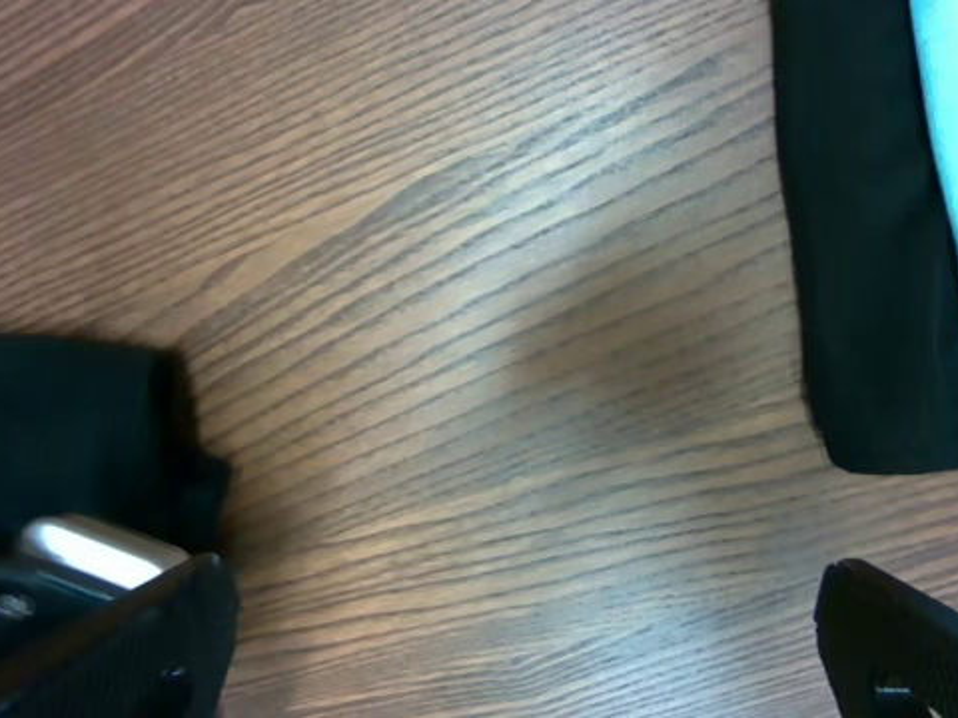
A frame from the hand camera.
What is the forward (approach-axis) distance from the jaw tips to the black fabric at 893,369 (meters)? No need to be exact. 0.13
The gripper needs to line up with the black fabric at 893,369; what side-to-side move does that take (meters)? No need to be exact. Use signs: + is left. -0.12
